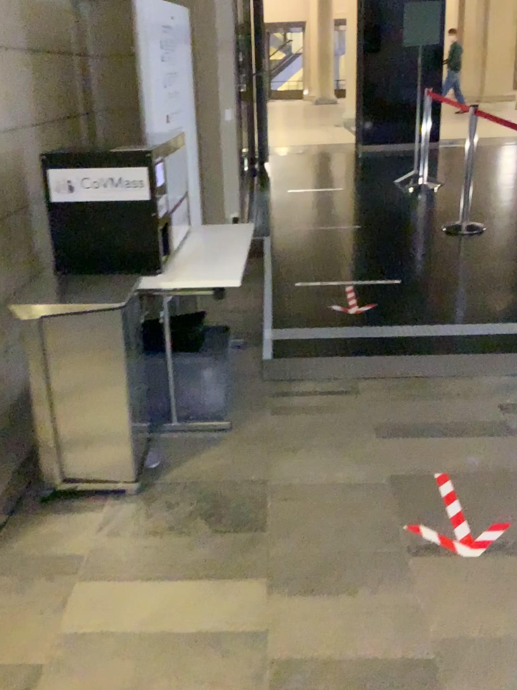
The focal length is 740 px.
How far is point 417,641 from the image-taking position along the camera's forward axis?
2045 mm

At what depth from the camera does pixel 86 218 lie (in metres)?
3.04

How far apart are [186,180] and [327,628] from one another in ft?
10.8

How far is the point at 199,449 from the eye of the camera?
3120 millimetres

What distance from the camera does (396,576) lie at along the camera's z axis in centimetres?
230

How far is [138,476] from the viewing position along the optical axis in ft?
9.46

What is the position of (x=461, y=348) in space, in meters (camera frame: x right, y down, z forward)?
(1.11, 0.02, 4.03)

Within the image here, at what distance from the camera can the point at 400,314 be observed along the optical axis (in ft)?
14.6

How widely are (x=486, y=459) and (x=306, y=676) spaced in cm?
133

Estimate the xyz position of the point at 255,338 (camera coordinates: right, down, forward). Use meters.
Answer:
(-0.02, -0.04, 4.27)

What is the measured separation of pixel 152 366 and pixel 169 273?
0.50 m

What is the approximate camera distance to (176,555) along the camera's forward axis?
2.44 metres

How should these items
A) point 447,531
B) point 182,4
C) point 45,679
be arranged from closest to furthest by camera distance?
point 45,679 < point 447,531 < point 182,4

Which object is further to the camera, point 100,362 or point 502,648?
point 100,362

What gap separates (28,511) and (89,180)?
1.31 metres

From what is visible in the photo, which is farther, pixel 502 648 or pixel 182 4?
pixel 182 4

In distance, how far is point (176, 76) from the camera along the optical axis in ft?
14.8

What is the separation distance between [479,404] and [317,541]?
1301 mm

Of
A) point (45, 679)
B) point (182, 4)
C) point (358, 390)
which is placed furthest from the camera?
point (182, 4)

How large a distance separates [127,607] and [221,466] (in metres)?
0.86

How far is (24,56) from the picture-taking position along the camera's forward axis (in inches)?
150

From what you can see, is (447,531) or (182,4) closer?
(447,531)

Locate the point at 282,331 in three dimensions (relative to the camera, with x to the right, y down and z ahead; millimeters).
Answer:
(141, -76, 4255)
